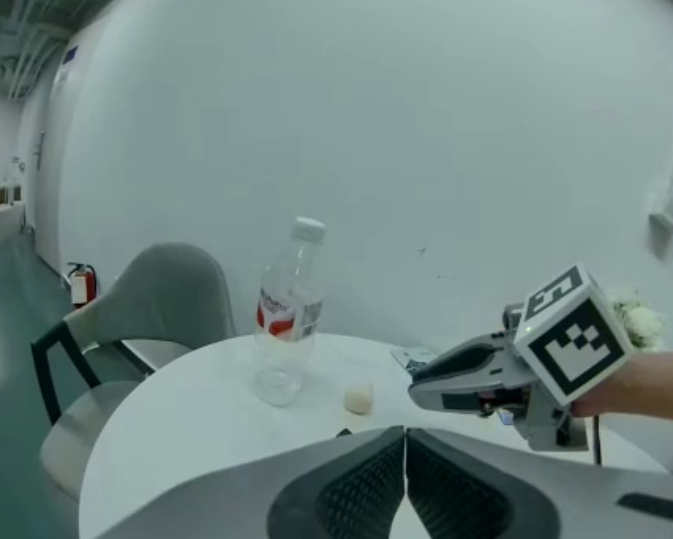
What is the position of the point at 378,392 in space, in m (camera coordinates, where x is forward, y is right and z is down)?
(0.351, 0.061, 0.200)

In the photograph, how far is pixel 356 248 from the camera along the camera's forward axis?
0.547 metres

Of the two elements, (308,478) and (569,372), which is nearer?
(308,478)

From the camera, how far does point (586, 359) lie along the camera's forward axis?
0.089 m

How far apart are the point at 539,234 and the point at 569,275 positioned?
37.2cm

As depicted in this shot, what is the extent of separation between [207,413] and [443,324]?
471 millimetres

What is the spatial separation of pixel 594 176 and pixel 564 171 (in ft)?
0.264

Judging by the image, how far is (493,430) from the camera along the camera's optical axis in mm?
290

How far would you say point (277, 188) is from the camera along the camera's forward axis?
60.2cm

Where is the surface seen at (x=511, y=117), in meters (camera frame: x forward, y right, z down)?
(0.387, 0.340, -0.344)

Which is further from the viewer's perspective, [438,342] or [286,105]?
[286,105]

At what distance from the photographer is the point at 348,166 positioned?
0.531 meters

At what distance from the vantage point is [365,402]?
29.9 cm

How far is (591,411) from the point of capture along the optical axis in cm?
10.4

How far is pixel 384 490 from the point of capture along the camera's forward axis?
0.217 feet

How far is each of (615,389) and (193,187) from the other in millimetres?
968
